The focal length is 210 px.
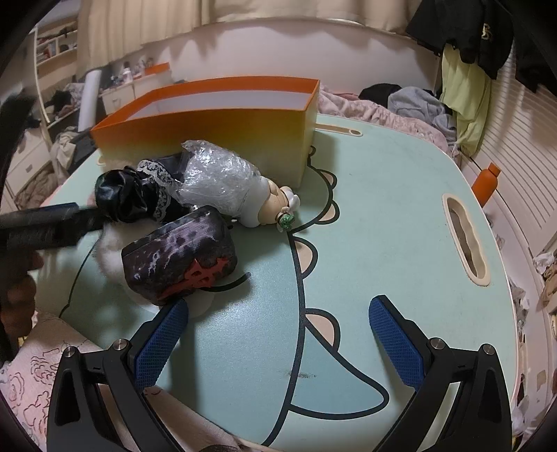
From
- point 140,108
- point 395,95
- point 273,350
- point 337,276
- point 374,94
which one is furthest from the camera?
point 374,94

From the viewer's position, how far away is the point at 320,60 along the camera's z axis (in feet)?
3.16

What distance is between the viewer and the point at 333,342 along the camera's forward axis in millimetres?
99

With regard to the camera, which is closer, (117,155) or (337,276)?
(337,276)

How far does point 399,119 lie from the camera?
726mm

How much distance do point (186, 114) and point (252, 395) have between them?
18.0cm

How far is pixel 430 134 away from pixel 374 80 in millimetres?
569

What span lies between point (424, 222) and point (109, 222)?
0.24 meters

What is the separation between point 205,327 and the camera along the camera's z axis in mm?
105

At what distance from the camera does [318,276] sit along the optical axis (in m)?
0.12

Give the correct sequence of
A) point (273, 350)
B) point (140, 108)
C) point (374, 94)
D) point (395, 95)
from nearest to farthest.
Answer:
point (273, 350) → point (140, 108) → point (395, 95) → point (374, 94)

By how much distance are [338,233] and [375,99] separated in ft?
3.98

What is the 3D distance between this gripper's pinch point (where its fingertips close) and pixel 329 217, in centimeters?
6.6

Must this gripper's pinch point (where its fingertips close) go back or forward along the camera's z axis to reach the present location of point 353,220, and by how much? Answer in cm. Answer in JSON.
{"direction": "forward", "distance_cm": 2.2}

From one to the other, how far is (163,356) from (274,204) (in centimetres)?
10.2

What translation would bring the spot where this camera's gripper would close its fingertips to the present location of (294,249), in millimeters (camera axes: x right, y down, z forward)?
(9, -28, 7)

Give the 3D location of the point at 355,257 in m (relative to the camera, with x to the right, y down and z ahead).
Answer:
(0.050, 0.014, 0.132)

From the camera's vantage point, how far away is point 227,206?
0.368 feet

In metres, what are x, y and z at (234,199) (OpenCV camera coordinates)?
(-0.024, -0.020, 0.113)

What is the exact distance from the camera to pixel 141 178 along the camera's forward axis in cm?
10.1

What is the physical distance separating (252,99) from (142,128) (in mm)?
139

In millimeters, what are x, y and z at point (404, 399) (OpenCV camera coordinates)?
(68, 87, 74)

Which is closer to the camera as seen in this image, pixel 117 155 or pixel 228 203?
pixel 228 203

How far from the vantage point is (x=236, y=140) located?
0.450 ft

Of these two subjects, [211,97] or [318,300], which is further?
[211,97]

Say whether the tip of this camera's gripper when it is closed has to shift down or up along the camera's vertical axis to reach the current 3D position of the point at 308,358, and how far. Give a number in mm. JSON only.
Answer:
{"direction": "down", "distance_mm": 25}

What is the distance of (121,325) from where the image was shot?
0.326 feet
